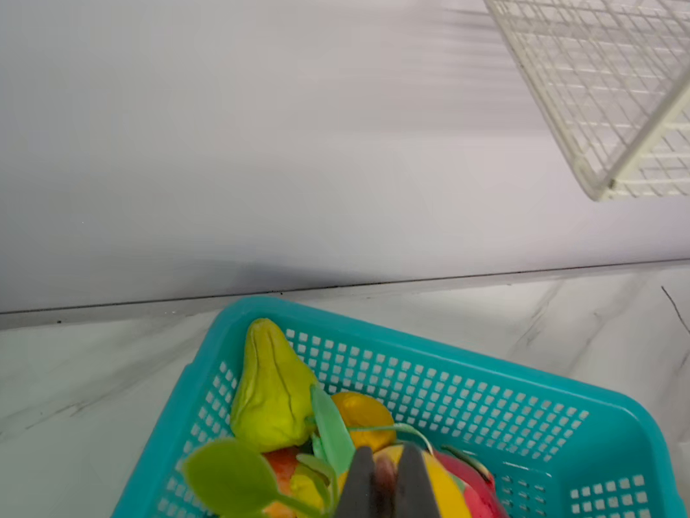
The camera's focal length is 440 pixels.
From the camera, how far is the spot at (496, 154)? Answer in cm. 37.5
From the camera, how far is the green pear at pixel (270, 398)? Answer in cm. 33.2
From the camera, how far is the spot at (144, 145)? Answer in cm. 32.4
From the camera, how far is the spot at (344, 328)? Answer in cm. 34.4
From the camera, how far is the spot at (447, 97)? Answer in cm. 32.0
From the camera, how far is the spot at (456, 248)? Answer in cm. 47.8
